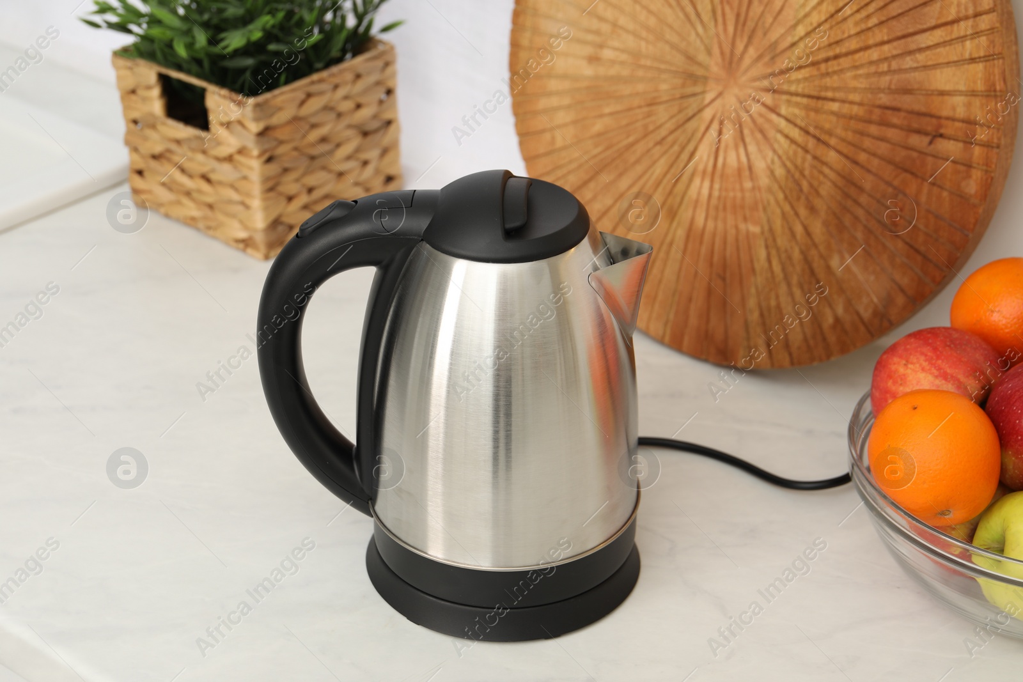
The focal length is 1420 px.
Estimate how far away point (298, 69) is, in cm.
105.7
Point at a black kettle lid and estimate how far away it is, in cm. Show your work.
Position in the image: (504, 218)
Edge pixels: (431, 220), (588, 220)
Span in the image = 588 - 431 = 157 px
Real span ≈ 7.6 cm
Distance = focal length × real span / span in the image = 1420 × 7.6 / 157 = 68.7 cm
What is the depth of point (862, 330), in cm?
90.0
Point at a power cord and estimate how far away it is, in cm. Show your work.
Position in the image: (746, 465)
Edge pixels: (639, 438), (846, 482)
Span in the image = √((846 - 639)² + (482 - 438)²) = 212 px
Real span ≈ 12.9 cm
Distance = focal length × real span / span in the image = 1420 × 12.9 / 212 = 86.4 cm
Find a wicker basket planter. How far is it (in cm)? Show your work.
Position in the image: (263, 147)
Edge pixels: (132, 163), (396, 131)
Span in the image = √((396 - 132)² + (163 - 131)²) = 266 px
Real span ≈ 20.2 cm
Distance = focal length × real span / span in the image = 1420 × 20.2 / 266 = 107.8 cm
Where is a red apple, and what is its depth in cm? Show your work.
Position in the image: (934, 365)
Edge pixels: (874, 374), (997, 357)
Span in the image = √((997 - 874)² + (374 - 357)²) = 124 px
Real span ≈ 6.8 cm
Distance = focal length × real span / span in the image = 1420 × 6.8 / 124 = 77.9 cm
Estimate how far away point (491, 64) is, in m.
1.10
